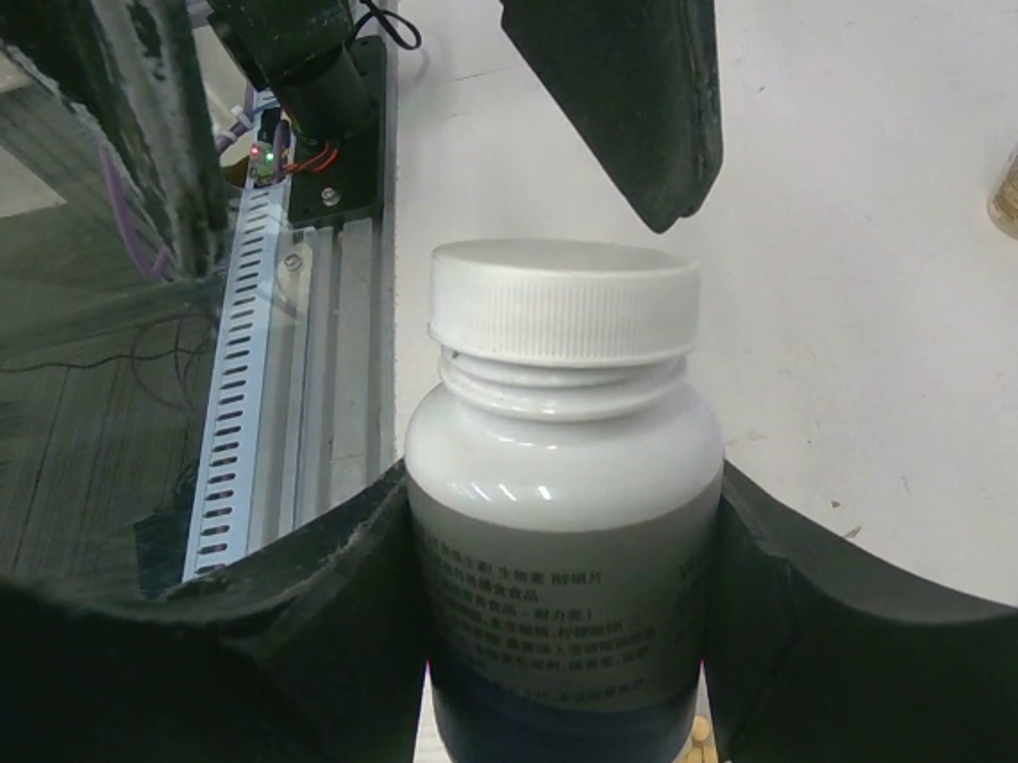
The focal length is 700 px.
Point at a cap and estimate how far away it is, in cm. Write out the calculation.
Position in the image: (568, 304)
Edge pixels: (433, 298), (697, 310)
Apparent span = √((697 - 433)² + (310 - 298)²) = 264 px
True span ≈ 3.6 cm
Distance from the camera = focal length · true span / apparent span = 700 · 3.6 / 264 = 9.5 cm
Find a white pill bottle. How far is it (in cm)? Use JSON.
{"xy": [565, 444], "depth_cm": 9.4}
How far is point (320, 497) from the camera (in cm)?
39.8
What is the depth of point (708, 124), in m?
0.11
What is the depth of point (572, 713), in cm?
10.4
